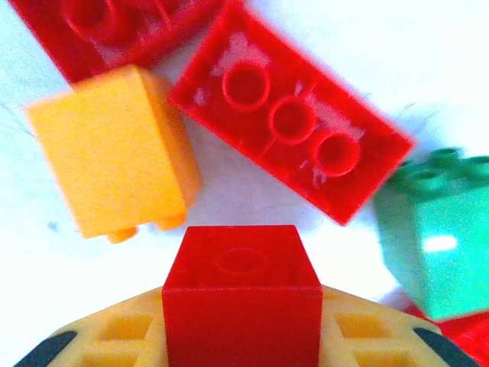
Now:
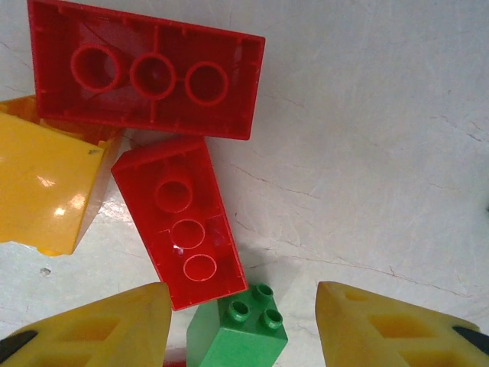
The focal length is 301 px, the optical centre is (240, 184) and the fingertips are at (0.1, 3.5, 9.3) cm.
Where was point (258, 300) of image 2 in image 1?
[443, 162]
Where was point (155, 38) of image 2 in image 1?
out of view
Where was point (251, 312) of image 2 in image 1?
[445, 173]
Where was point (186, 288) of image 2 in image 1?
[338, 192]
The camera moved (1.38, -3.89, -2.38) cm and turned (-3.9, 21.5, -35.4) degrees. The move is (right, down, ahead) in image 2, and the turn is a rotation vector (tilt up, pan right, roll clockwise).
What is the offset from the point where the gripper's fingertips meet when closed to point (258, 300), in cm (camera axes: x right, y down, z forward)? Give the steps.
In image 1: (443, 162)
Lens distortion: small
With the camera's turn undone = (443, 162) rotated by (3.9, -21.5, 35.4) degrees = (297, 220)
Disparity in y = 220 - 300 = -80 px
Pixels from centre = 220 - 184 = 36 px
Depth = (focal length * move down - pixels from centre * move ahead) / disparity = (301 * (-3.89) - 36 * (-2.38)) / (-80) = (-1170.89 - (-85.68)) / (-80) = -1085.21 / (-80) = 13.6 cm
Right of the camera = (x - centre x) * depth / focal length = (258 - 240) * 13.6 / 301 = 0.8 cm
Down from the camera = (y - centre y) * depth / focal length = (300 - 184) * 13.6 / 301 = 5.2 cm
From the fingertips = (right, down, depth) - fingertips = (0.8, 5.2, 13.6) - (0.1, 3.5, 9.3) = (0.7, 1.7, 4.3) cm
Would closing now pinch that exact spot? no
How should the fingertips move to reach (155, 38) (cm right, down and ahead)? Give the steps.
In image 1: out of view, so can't triangulate
Depth by eye: about 8.6 cm
Right of the camera = (x - centre x) * depth / focal length = (155 - 240) * 8.6 / 301 = -2.4 cm
Down from the camera = (y - centre y) * depth / focal length = (38 - 184) * 8.6 / 301 = -4.2 cm
From the fingertips = (right, down, depth) - fingertips = (-2.4, -4.2, 8.6) - (0.1, 3.5, 9.3) = (-2.5, -7.7, -0.7) cm
Would closing now pinch that exact spot? no
